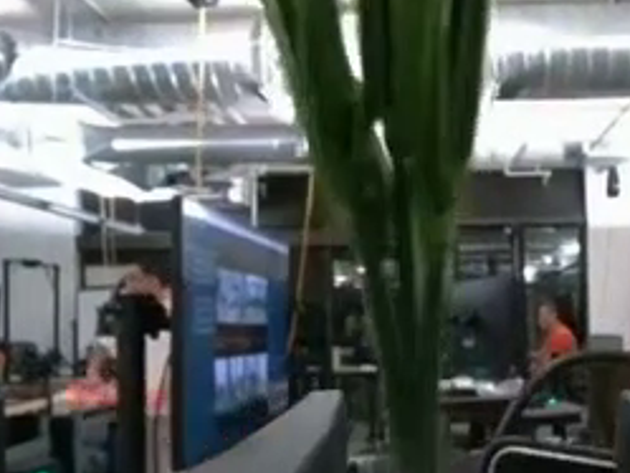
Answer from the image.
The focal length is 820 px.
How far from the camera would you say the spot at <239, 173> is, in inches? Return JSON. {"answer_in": 212.0}
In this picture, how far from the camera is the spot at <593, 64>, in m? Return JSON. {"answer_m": 4.143}
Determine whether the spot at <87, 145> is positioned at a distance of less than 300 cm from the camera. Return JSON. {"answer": false}
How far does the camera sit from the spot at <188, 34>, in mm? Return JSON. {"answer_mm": 4516}
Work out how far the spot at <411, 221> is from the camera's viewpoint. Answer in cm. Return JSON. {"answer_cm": 10.7}
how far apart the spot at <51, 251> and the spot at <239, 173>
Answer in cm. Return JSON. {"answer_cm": 139.0}
